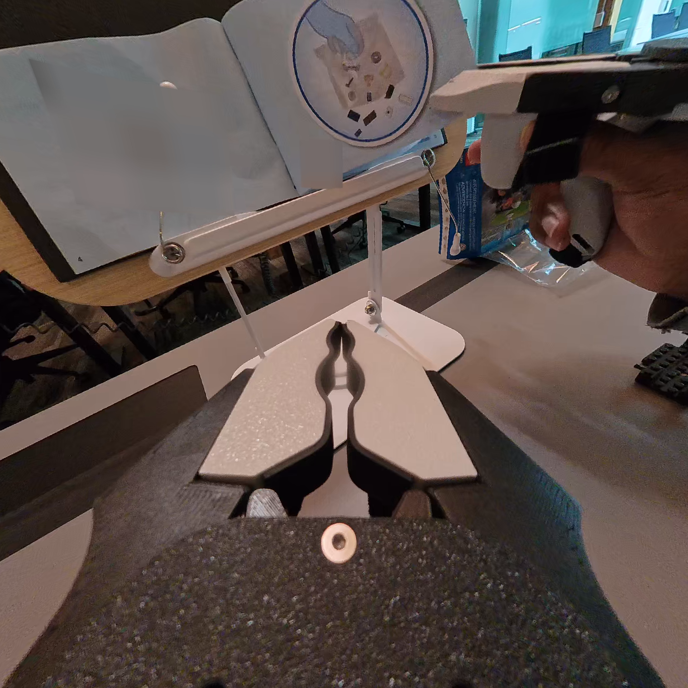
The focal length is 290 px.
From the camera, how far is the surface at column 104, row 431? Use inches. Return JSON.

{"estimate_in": 12.3}

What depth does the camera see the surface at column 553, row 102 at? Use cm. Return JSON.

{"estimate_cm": 13.9}

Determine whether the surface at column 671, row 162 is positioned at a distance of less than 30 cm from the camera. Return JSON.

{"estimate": true}

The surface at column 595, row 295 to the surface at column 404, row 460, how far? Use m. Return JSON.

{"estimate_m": 0.372}

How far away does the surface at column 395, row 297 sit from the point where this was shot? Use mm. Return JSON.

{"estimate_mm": 402}

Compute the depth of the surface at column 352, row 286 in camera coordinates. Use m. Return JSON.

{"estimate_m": 0.449}

